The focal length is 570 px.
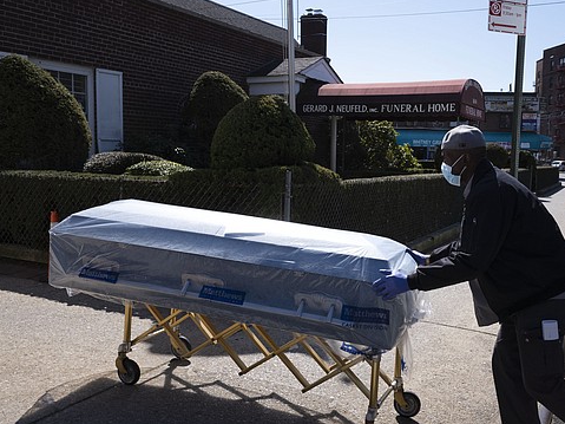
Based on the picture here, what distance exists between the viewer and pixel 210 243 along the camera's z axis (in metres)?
3.32

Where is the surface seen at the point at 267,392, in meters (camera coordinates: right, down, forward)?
(-0.10, 1.23, 3.94)

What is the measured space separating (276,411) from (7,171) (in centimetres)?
555

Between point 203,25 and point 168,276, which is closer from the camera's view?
point 168,276

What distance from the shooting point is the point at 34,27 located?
405 inches

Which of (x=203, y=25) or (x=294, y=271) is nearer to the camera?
(x=294, y=271)

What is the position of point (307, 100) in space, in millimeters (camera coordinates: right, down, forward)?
(687, -3000, 15289)

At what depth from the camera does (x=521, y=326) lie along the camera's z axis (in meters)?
2.68

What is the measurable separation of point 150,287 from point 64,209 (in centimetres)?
415

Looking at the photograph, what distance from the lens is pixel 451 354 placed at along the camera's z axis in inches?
184

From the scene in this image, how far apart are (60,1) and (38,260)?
5596mm

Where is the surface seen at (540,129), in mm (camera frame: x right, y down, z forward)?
(36201, -11563, 76293)

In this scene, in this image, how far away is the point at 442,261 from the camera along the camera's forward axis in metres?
2.70

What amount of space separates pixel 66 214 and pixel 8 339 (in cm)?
244

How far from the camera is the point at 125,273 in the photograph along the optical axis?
3531 millimetres

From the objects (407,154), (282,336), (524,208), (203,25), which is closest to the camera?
(524,208)

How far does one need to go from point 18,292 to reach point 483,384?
4828 millimetres

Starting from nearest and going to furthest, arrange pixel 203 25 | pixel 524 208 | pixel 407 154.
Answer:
pixel 524 208 < pixel 203 25 < pixel 407 154

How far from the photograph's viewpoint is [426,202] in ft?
33.0

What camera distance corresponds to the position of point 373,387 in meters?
3.06

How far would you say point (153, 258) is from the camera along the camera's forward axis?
3430 mm

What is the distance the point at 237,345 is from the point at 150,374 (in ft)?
2.65

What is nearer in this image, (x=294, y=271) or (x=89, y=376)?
(x=294, y=271)
